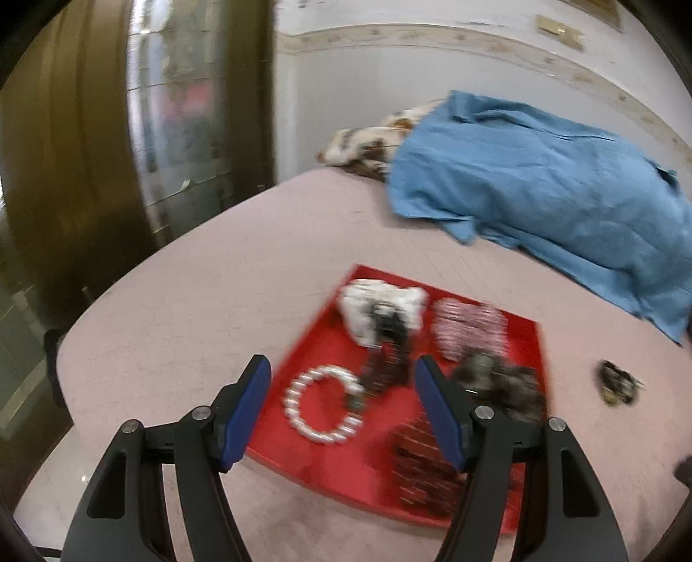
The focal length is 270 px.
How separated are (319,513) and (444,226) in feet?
1.61

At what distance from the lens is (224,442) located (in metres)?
0.07

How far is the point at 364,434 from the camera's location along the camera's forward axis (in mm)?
185

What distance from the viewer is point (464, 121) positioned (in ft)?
1.94

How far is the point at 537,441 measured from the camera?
0.06 metres

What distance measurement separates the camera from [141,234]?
23.93 inches

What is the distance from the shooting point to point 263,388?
0.11 meters

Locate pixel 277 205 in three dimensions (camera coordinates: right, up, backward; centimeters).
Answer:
(-14.1, 17.9, -53.6)

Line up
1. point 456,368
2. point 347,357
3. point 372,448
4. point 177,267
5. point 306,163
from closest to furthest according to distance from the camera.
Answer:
point 372,448
point 456,368
point 347,357
point 177,267
point 306,163

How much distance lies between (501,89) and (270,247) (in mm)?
844

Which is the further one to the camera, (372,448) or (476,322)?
(476,322)

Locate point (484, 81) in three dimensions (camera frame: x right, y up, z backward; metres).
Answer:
(0.444, 0.659, -0.557)

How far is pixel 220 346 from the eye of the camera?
24.5 centimetres

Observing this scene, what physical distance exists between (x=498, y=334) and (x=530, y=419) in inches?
4.25

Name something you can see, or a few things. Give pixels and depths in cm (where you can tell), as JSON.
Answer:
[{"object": "red tray", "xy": [525, 333], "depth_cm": 26.2}, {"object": "pearl bracelet", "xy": [322, 404]}]

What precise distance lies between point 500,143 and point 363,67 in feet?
1.89

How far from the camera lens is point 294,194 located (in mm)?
585

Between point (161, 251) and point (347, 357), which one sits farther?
point (161, 251)
